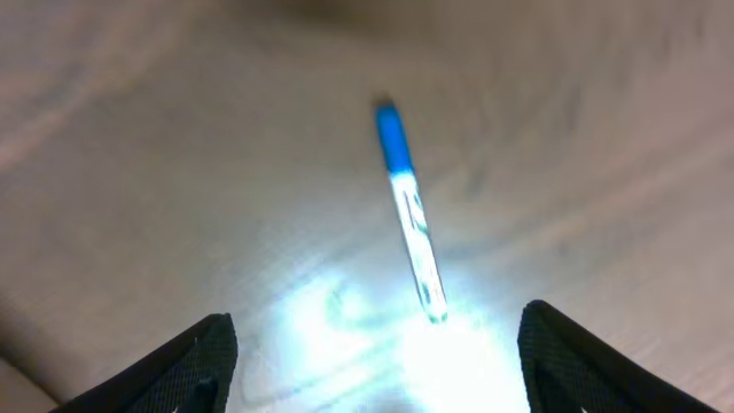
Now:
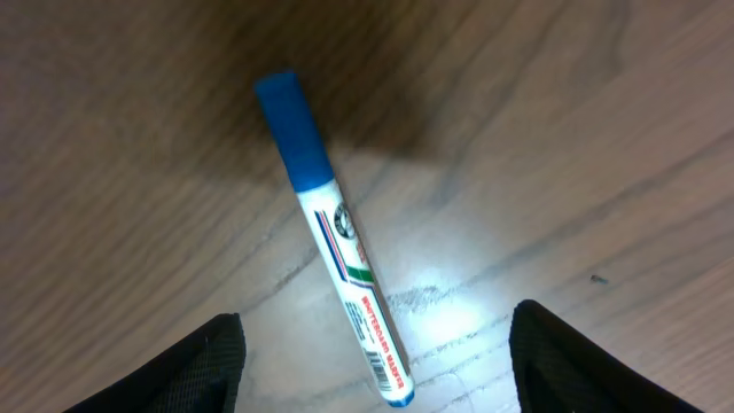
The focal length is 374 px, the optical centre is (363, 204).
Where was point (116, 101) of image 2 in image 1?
[295, 120]
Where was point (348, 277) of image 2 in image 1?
[418, 231]
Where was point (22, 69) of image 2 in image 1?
[249, 100]
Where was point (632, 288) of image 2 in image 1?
[589, 260]
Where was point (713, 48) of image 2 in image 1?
[631, 118]
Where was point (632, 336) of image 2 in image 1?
[589, 293]
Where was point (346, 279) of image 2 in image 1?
[417, 233]
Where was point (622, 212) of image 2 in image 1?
[582, 209]
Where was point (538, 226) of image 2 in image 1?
[531, 214]
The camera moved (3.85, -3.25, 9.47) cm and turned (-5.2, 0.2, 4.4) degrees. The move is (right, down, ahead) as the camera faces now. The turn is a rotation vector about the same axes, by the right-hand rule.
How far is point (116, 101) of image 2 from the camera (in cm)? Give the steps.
In image 1: (295, 120)
Lens distortion: small
With the camera's turn undone = (295, 120) rotated by (5.2, -0.2, -4.4) degrees = (284, 89)
Shift in x = 284 - 116 = 168 px
Pixels from centre = 284 - 363 = -79 px
Depth = (focal length * move right - pixels from centre * move ahead) / shift = (374 * 3.85 - (-79) * 9.47) / 168 = (1439.9 - (-748.13)) / 168 = 2188.03 / 168 = 13.0 cm
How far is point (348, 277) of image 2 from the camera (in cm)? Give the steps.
In image 1: (418, 231)
Lens distortion: small
With the camera's turn undone = (418, 231) rotated by (5.2, -0.2, -4.4) degrees = (417, 193)
Shift in y = 193 - 277 = -84 px
Pixels from centre = 193 - 204 = -11 px
Depth = (focal length * move down - pixels from centre * move ahead) / shift = (374 * (-3.25) - (-11) * 9.47) / (-84) = (-1215.5 - (-104.17)) / (-84) = -1111.33 / (-84) = 13.2 cm
